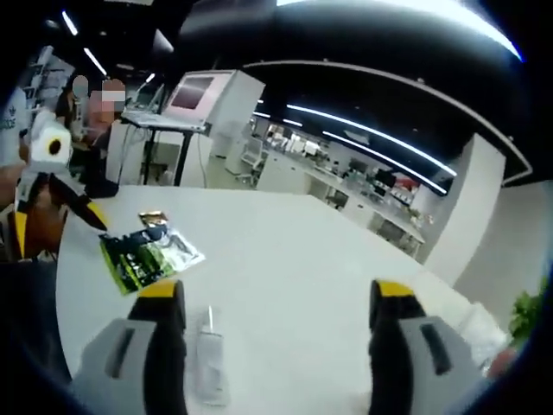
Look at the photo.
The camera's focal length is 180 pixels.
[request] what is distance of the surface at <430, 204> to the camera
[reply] 3517 mm
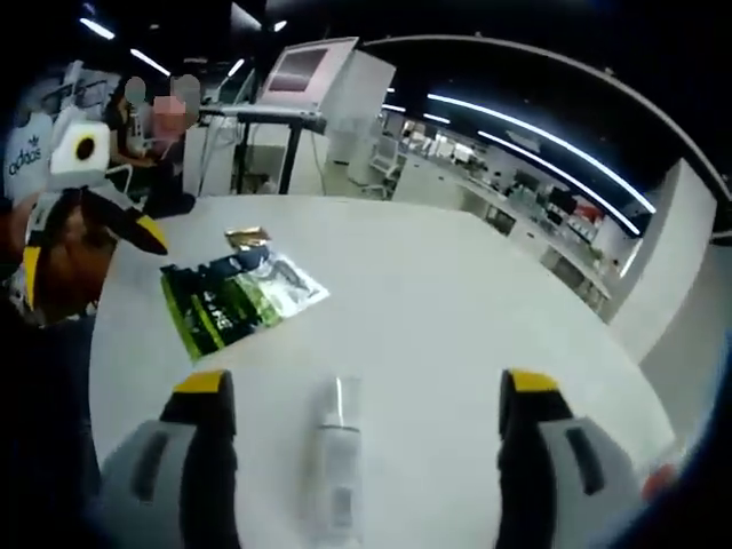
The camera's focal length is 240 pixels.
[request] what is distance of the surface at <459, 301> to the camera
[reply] 346 mm
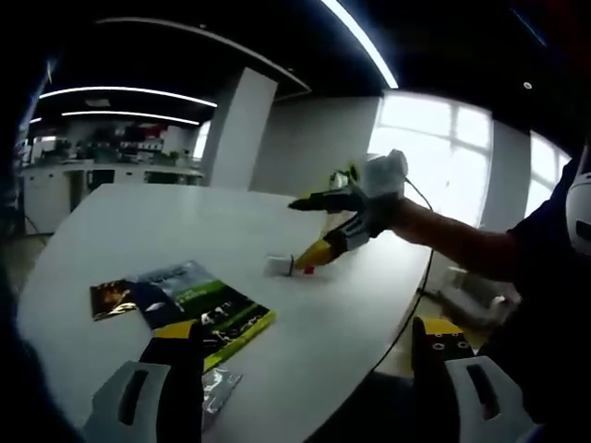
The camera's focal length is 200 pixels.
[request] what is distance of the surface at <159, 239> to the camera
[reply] 295 mm
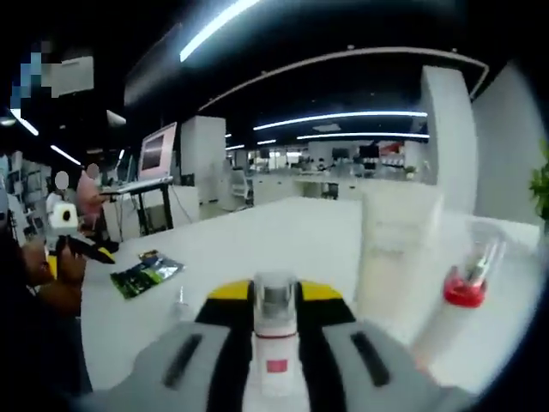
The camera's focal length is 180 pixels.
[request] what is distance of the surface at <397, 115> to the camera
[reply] 3237 mm
